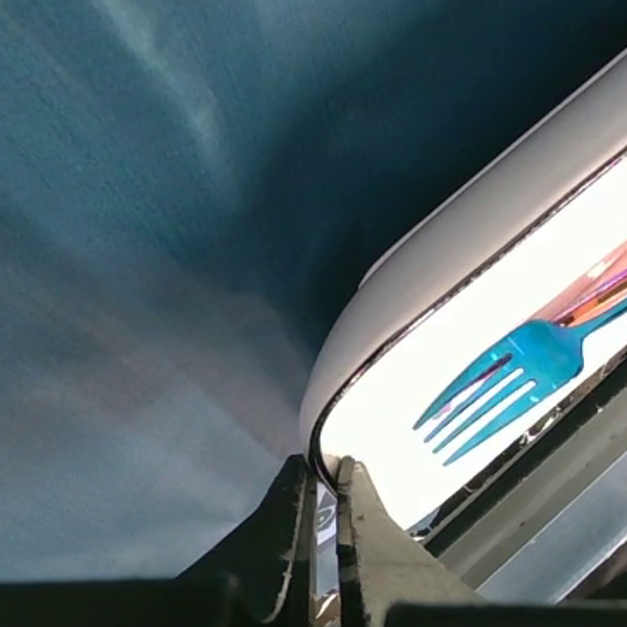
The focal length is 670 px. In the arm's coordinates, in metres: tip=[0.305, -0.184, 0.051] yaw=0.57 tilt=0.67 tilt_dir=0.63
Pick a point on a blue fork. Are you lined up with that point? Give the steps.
Blue fork: pixel (540, 353)
Where the gripper would land if lowered vertically: (239, 374)
Error right in the image ~ 0.080 m
Error up in the image ~ -0.014 m, after correcting for the viewing angle (in raw pixels, the point is above the landing spot)
Image right, in the arm's axes = (cos(yaw), sin(yaw)) = (cos(0.57), sin(0.57)) = (0.842, 0.540)
Image up, in the arm's axes = (-sin(yaw), cos(yaw)) = (-0.540, 0.842)
Move = error right * image right + error up * image up = 0.080 * (0.842, 0.540) + (-0.014) * (-0.540, 0.842) = (0.075, 0.031) m
Target = tip + move = (0.305, -0.184) + (0.075, 0.031) = (0.380, -0.153) m
Distance to move = sqrt(0.075**2 + 0.031**2) = 0.081 m
Lined up (within 0.02 m)? 0.081 >= 0.02, so no
